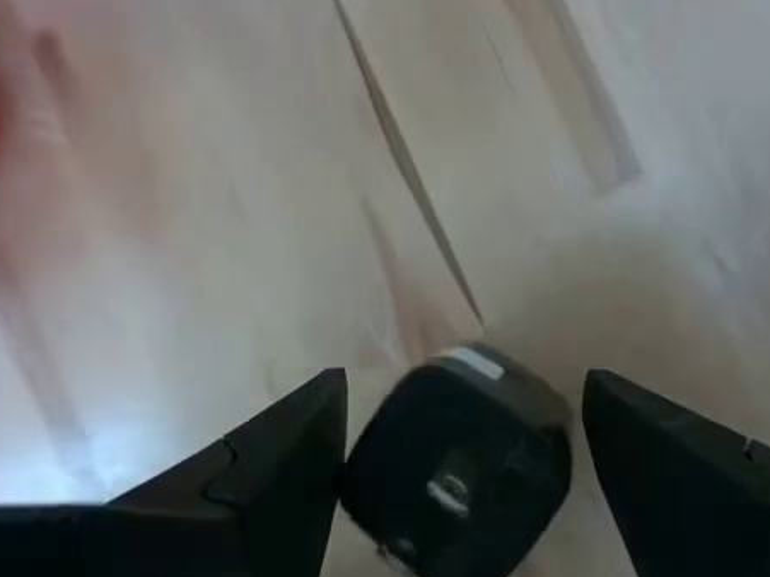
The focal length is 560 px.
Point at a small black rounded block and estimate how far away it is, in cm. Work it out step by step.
Pixel: (456, 472)
Endpoints: (379, 405), (547, 528)
Size in the image = sqrt((547 - 379)^2 + (528 - 405)^2) = 208 px
True size: about 3.3 cm
Depth = focal length * true size / size in the image = 560 * 3.3 / 208 = 8.9 cm
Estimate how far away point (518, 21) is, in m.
0.119
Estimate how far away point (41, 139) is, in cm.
15.8
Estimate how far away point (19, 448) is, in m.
0.165
